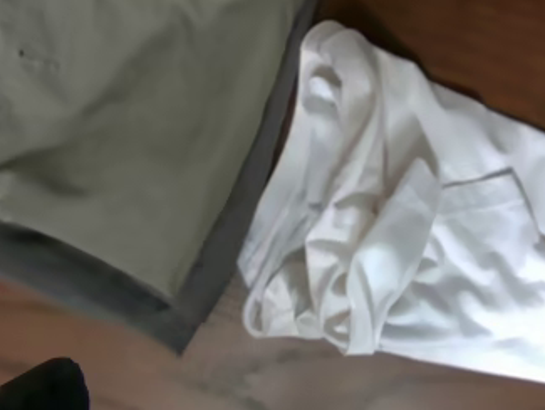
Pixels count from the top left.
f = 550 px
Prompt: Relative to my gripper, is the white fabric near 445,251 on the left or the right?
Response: Right.

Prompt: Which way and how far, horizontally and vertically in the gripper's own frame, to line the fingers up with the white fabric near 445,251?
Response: 6.9 cm right, 12.5 cm down.

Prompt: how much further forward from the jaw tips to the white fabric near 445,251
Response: About 24.1 cm.

